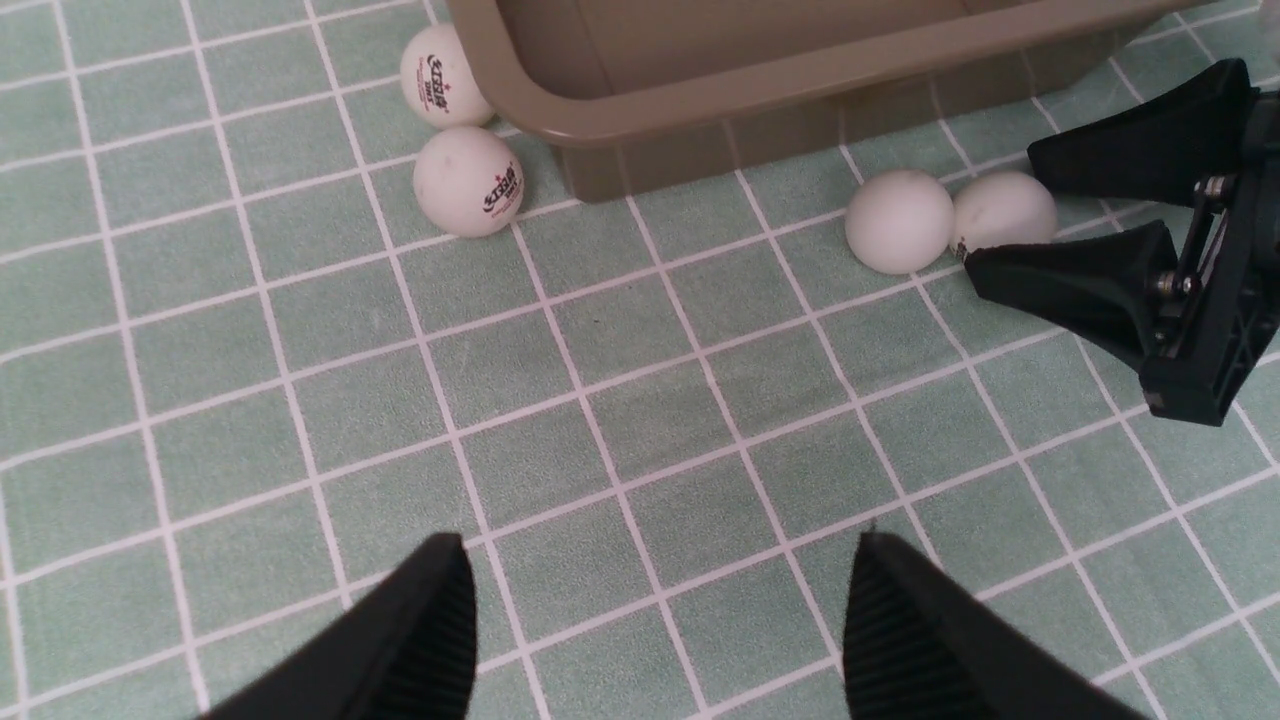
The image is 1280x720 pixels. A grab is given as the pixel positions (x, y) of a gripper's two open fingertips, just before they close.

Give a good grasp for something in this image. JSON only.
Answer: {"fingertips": [[406, 261], [522, 137]]}

